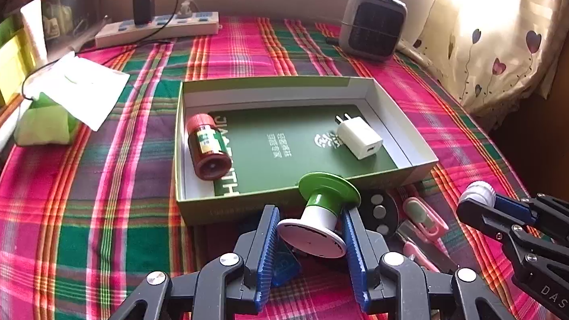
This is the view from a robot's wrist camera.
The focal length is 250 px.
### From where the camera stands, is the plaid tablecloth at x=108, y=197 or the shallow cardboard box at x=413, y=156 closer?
The plaid tablecloth

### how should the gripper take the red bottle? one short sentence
Grip it gently around the sides of its body and lift it clear of the box wall.

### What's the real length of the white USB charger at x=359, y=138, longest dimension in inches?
Approximately 2.4 inches

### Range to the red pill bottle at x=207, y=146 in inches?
Approximately 7.1 inches

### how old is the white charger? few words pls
Can't tell from a photo

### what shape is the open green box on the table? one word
Rectangular

